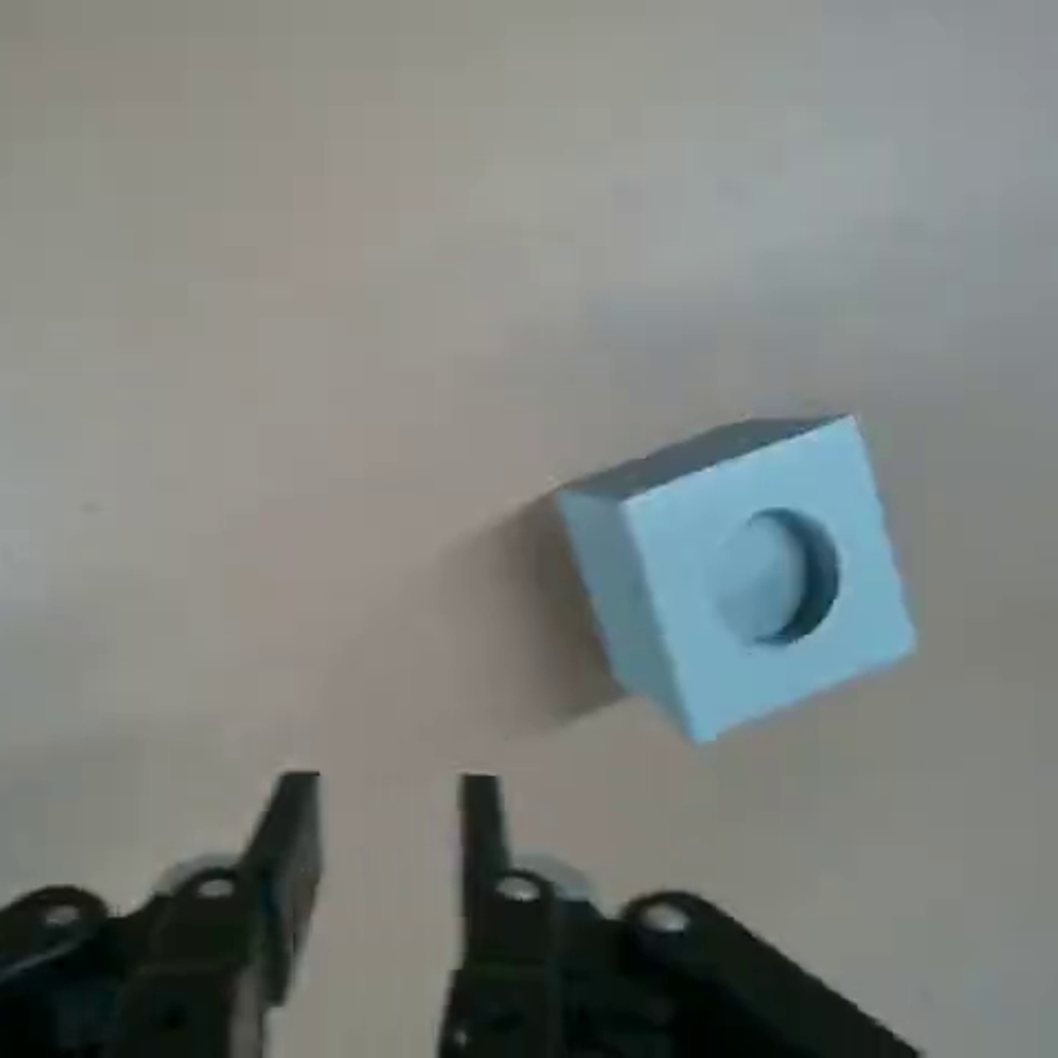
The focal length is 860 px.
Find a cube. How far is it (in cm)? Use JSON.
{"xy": [735, 556], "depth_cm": 31.1}
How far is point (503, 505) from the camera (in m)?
0.362
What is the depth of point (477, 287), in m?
0.348
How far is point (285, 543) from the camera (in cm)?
35.3
